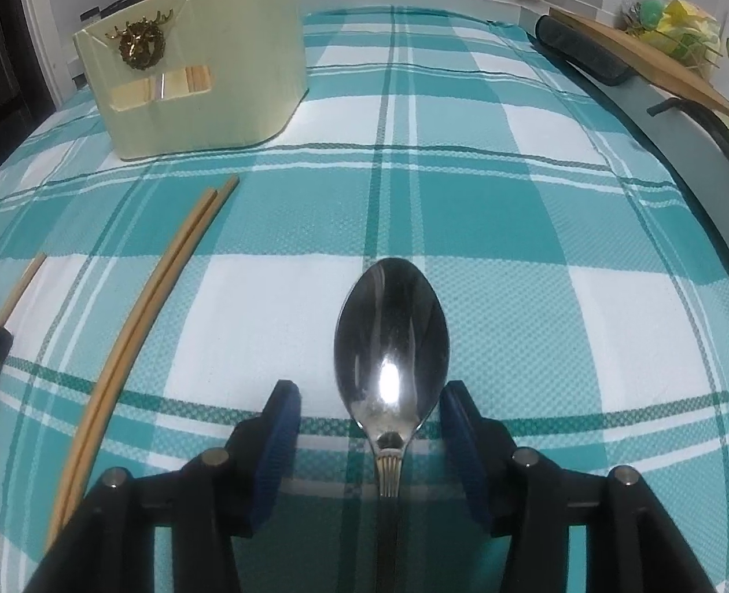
- How far away does the spot at (607, 293) sit from the point where this was shot? Answer in cm.
- 14cm.
- Tell me which of the spot at (264, 197) and the spot at (478, 404) is more distant from the lens.
- The spot at (264, 197).
- Does the camera see the spot at (62, 256) from a shorter distance than the shiny steel spoon at (390, 351)?
- No.
- Depth-wise, how much farther is the spot at (331, 128) than the spot at (239, 491)? Answer in cm.
- 16cm.
- In this photo, does the spot at (186, 303) lie less than 20cm from the point the shot was taken from?
- Yes.
